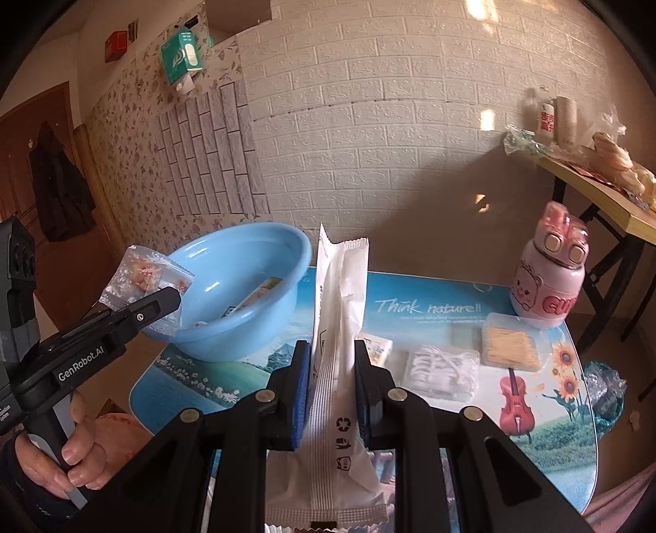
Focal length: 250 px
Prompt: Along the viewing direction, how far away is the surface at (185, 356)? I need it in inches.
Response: about 11.8 inches

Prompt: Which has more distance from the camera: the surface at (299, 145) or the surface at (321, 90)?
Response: the surface at (299, 145)

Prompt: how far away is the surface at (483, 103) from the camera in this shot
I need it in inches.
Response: about 19.7 inches

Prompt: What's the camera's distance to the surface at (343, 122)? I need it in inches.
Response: about 27.5 inches

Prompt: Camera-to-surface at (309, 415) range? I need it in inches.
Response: about 3.6 inches

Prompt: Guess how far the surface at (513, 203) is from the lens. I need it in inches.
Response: about 25.5 inches

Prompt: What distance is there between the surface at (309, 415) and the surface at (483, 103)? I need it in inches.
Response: about 33.7 inches

